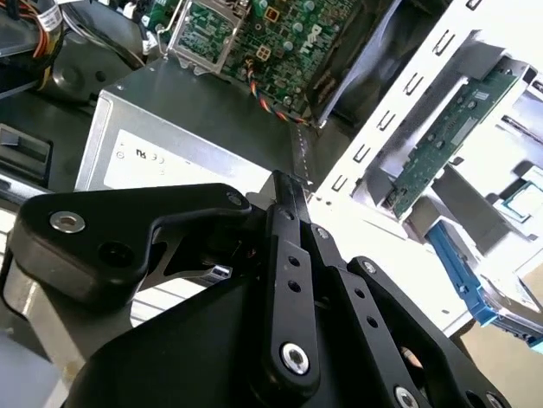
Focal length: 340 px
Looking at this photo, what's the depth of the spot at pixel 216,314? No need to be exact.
7 cm or so.
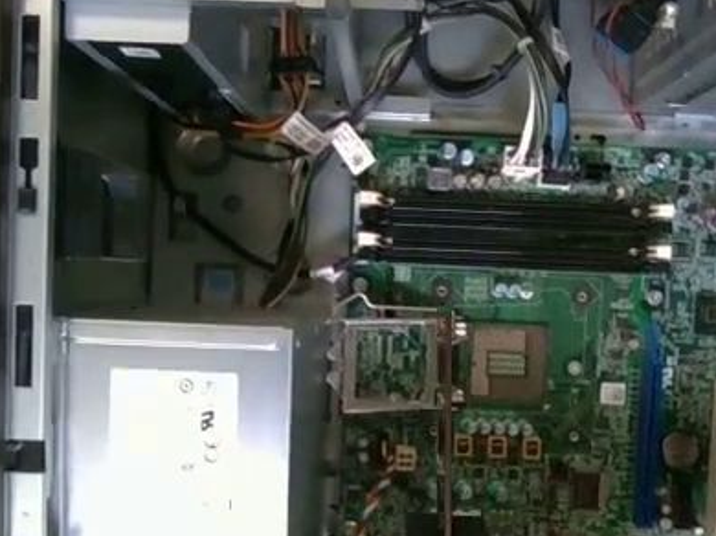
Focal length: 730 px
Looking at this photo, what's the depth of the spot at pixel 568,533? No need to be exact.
38 cm or so.
